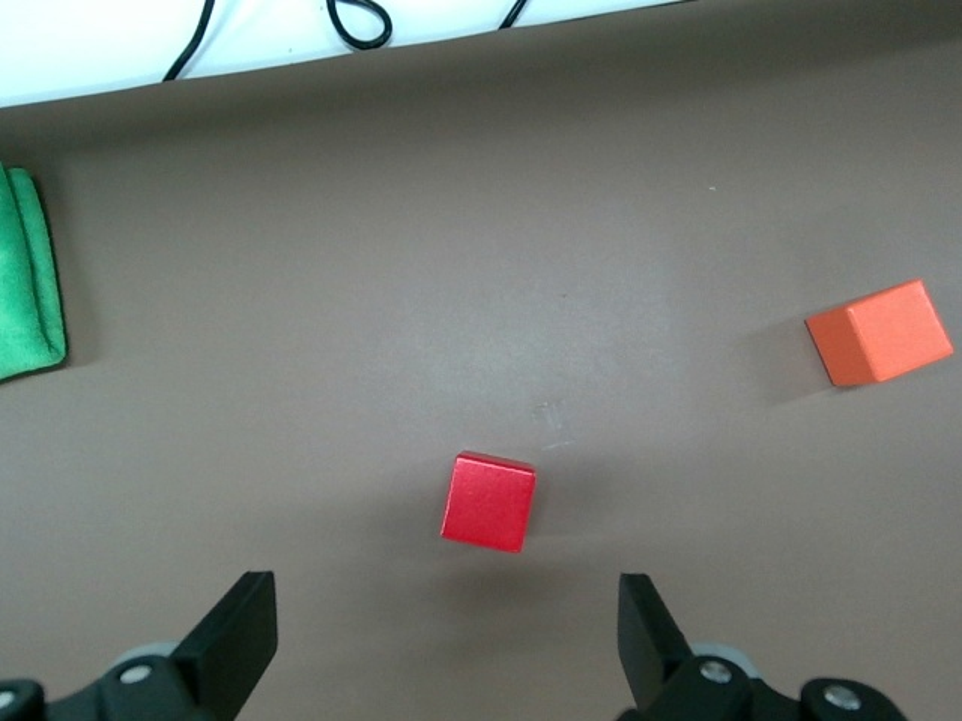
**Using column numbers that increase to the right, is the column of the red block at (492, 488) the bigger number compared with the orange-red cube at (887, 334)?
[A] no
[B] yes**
A

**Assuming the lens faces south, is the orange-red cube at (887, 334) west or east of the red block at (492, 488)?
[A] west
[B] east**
A

